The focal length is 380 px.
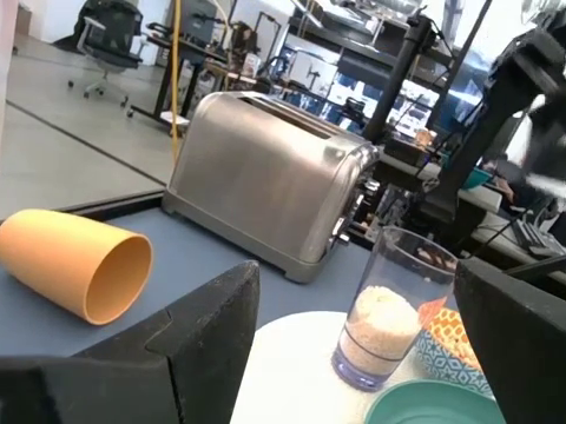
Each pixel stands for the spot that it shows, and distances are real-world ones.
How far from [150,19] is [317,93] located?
7.618 feet

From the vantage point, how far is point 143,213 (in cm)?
55.3

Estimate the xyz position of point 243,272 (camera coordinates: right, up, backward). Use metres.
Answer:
(-0.010, -0.015, -0.097)

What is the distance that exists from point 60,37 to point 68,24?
0.626 feet

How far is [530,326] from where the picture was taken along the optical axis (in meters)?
0.069

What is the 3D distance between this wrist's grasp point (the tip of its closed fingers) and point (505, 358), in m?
0.042

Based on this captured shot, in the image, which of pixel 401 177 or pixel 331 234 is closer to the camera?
pixel 331 234

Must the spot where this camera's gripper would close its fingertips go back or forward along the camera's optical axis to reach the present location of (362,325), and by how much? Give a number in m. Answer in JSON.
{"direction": "forward", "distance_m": 0.246}

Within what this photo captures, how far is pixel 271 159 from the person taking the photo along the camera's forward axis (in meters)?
0.507

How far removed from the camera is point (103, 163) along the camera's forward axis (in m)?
3.169

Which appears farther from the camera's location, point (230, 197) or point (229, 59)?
point (229, 59)

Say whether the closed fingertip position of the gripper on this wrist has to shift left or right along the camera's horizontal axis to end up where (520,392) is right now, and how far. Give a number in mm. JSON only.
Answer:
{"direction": "right", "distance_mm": 27}

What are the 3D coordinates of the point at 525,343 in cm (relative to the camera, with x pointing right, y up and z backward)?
(4.8, -2.6, -7.1)

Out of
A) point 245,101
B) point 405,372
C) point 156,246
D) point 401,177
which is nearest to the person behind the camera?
point 405,372

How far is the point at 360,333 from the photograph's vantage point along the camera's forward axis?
0.355 metres

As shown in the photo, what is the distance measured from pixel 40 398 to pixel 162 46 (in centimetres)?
539.9

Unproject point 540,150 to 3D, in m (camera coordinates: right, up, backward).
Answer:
(0.241, 0.058, -0.333)

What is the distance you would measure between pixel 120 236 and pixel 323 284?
307 mm

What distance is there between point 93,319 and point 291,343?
0.605 ft

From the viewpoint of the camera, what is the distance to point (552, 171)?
0.341 metres

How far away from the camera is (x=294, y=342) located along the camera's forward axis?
40.0cm

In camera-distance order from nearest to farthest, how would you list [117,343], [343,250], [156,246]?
1. [117,343]
2. [156,246]
3. [343,250]

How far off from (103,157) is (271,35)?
2464 millimetres

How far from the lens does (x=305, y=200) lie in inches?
19.74

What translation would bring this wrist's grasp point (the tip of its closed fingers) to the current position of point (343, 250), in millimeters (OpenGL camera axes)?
(94, -52, -600)

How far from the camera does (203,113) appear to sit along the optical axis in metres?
0.529

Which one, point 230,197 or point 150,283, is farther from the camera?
point 230,197
